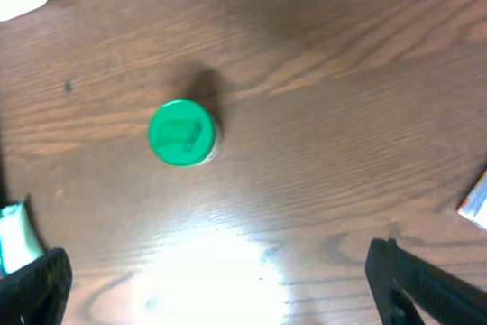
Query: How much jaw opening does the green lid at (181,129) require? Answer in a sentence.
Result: The green lid at (181,129) is roughly 6.6cm across.
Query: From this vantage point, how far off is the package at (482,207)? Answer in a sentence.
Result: From the viewpoint of this photo, the package at (482,207) is 30.6cm away.
